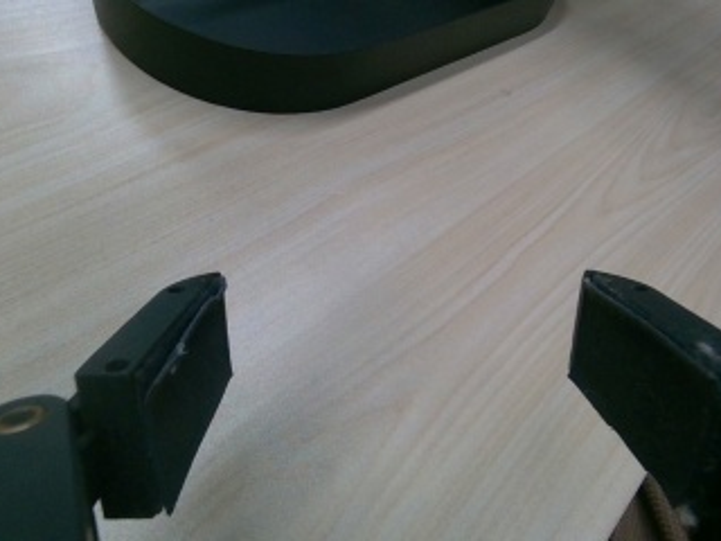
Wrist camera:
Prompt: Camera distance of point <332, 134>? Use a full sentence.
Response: Point <332, 134> sits 21.1 centimetres from the camera.

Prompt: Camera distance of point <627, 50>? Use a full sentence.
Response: Point <627, 50> sits 31.7 centimetres from the camera.

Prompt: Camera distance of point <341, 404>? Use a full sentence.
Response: Point <341, 404> sits 15.1 centimetres from the camera.

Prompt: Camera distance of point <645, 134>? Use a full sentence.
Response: Point <645, 134> sits 27.1 centimetres from the camera.

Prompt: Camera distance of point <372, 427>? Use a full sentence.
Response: Point <372, 427> sits 15.0 centimetres from the camera.

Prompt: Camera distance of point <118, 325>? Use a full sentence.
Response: Point <118, 325> sits 14.6 centimetres from the camera.

